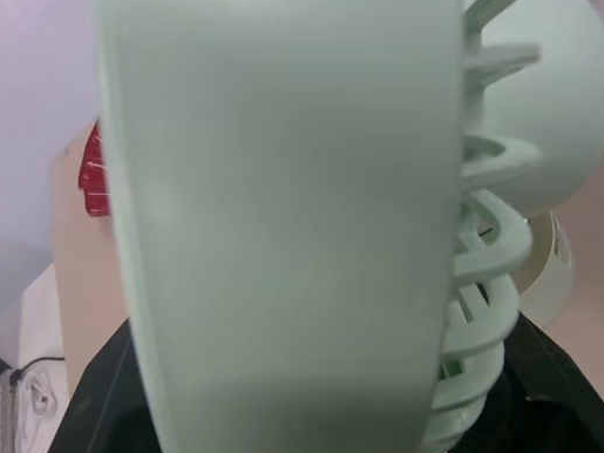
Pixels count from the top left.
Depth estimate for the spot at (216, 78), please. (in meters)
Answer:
0.051 meters, roughly.
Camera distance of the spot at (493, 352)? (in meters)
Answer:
Depth: 0.065 meters.
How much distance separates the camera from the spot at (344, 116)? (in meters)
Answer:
Its depth is about 0.053 meters.
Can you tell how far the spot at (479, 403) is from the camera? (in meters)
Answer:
About 0.065 meters from the camera.
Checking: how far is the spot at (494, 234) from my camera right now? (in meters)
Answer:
It's about 0.069 meters away.
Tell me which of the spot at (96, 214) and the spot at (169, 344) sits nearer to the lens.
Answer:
The spot at (169, 344) is nearer.
